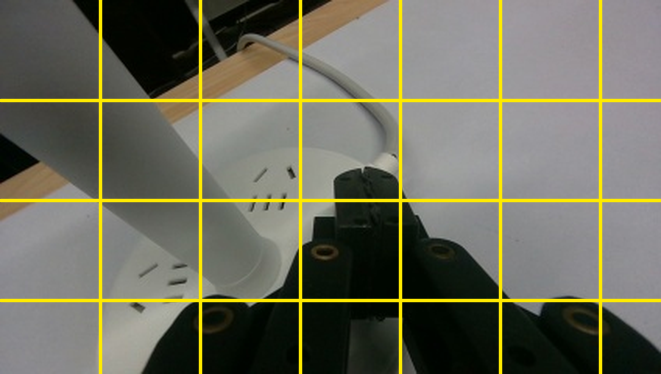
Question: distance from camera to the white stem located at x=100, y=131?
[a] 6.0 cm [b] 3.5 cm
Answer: a

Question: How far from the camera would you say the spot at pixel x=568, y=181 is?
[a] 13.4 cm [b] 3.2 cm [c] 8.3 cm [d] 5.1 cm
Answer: a

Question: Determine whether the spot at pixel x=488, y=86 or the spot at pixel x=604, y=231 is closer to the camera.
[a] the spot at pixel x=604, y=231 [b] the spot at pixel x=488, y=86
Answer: a

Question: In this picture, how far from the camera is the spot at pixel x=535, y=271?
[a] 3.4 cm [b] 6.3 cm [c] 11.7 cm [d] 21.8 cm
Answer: c

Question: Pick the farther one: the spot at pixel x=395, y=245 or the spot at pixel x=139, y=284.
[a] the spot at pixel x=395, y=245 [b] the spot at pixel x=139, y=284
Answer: b

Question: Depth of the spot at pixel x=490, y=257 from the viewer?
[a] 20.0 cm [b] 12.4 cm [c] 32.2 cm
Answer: b

